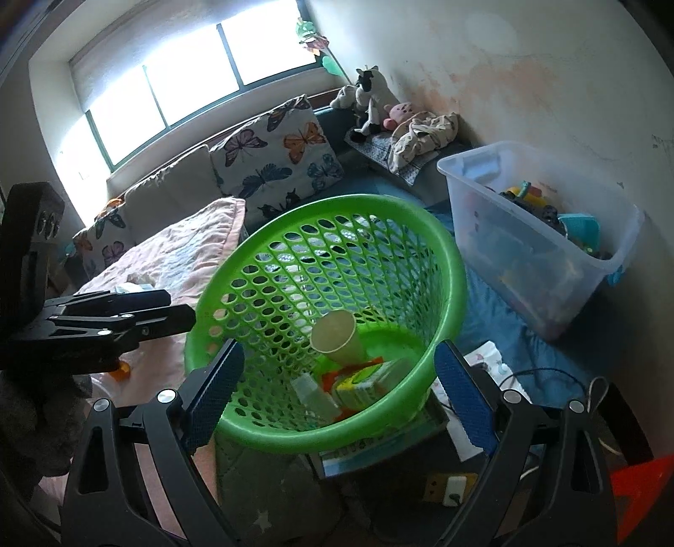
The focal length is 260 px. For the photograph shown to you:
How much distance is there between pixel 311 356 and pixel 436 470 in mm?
288

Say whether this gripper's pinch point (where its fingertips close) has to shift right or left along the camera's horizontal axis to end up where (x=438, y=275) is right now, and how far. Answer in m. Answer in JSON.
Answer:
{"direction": "right", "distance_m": 0.083}

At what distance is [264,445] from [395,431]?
27.8 cm

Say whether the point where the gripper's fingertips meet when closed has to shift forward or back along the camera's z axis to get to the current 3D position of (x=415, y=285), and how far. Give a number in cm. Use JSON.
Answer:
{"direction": "forward", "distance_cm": 17.0}

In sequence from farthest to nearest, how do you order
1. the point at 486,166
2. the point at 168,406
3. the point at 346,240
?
the point at 486,166, the point at 346,240, the point at 168,406

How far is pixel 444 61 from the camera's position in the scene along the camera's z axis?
2.072 ft

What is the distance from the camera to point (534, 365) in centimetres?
36.8

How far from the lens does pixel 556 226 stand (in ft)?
1.084

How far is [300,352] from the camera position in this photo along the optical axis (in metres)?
0.394

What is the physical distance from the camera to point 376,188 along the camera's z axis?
106.3 centimetres

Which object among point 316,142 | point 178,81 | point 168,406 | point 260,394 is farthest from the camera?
point 178,81

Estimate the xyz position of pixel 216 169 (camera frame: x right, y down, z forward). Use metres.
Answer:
(-0.595, -0.494, 1.089)

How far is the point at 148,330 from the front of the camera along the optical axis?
0.123 meters

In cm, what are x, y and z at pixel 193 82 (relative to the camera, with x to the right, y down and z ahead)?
(-117.8, -152.8, 143.1)

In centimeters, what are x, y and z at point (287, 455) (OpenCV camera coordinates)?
(-6.6, 24.0, 27.0)

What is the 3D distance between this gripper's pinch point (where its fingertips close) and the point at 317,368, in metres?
0.316

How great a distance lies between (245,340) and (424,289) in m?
0.223

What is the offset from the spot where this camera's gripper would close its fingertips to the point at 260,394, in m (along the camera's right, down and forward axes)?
(-0.088, 0.101, 0.126)

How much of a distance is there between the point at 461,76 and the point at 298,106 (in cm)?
77.9

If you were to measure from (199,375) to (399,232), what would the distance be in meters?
0.230

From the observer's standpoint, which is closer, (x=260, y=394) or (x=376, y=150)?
(x=260, y=394)

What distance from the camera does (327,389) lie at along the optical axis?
0.378 metres

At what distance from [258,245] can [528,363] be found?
51.2cm

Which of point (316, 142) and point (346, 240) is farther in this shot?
point (316, 142)

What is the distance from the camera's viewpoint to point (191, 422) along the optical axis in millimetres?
62

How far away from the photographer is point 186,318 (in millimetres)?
147

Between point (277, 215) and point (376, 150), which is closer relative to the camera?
point (376, 150)
